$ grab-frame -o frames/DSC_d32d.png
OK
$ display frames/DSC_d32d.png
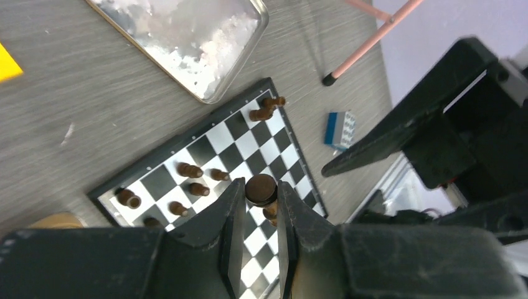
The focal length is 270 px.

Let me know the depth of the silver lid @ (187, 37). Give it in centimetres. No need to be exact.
33 cm.
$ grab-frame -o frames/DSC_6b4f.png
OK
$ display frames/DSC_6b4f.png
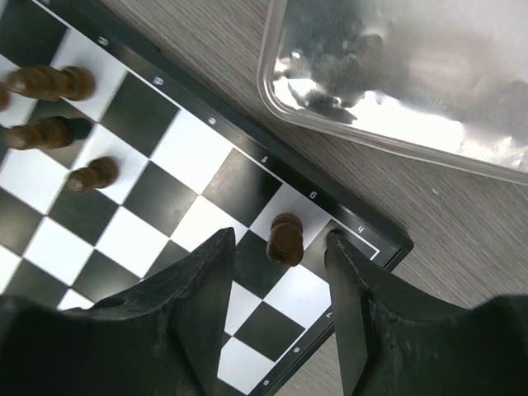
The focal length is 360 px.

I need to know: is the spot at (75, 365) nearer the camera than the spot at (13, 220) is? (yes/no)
Yes.
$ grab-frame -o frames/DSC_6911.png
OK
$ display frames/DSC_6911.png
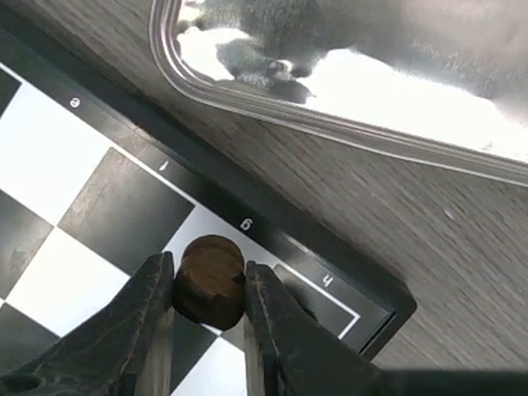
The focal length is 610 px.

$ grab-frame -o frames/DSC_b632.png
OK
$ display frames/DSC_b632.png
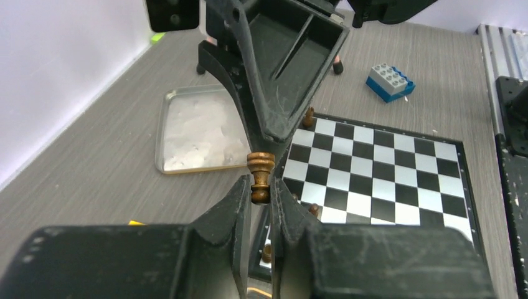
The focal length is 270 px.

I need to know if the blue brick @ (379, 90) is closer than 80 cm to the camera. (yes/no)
Yes.
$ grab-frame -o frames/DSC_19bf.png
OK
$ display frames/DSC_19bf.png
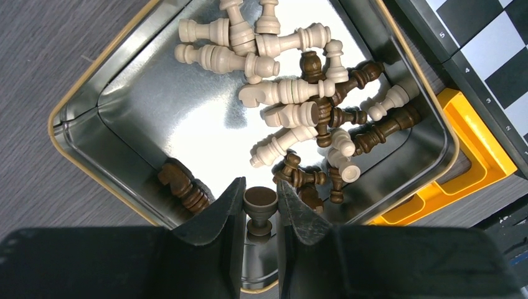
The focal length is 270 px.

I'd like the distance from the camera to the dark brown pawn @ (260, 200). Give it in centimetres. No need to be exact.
12 cm.
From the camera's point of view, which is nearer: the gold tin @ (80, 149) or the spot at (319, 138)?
The gold tin @ (80, 149).
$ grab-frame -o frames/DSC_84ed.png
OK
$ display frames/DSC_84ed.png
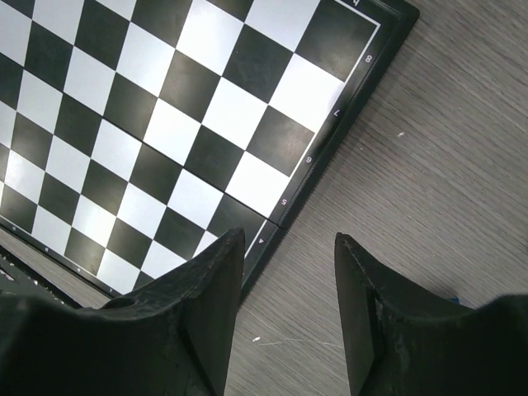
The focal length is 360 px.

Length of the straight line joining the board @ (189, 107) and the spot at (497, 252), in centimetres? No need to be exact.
21 cm.
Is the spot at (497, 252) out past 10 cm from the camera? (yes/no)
Yes.
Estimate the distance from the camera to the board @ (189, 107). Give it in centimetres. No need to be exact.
22 cm.
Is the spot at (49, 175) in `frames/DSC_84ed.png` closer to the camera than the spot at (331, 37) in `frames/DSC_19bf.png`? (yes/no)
No.
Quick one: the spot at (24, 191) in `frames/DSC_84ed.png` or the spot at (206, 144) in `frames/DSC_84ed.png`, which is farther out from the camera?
The spot at (24, 191) in `frames/DSC_84ed.png`.
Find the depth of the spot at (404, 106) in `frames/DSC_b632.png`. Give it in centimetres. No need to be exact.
50 cm.
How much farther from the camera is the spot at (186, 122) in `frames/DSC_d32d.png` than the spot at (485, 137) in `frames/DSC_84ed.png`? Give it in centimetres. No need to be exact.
15 cm.
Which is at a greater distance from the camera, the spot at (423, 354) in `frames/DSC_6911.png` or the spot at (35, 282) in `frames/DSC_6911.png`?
The spot at (423, 354) in `frames/DSC_6911.png`.
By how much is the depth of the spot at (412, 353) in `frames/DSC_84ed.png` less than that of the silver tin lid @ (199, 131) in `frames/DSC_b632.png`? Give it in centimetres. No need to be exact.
41 cm.
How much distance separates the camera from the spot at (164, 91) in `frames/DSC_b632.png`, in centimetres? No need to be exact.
53 cm.
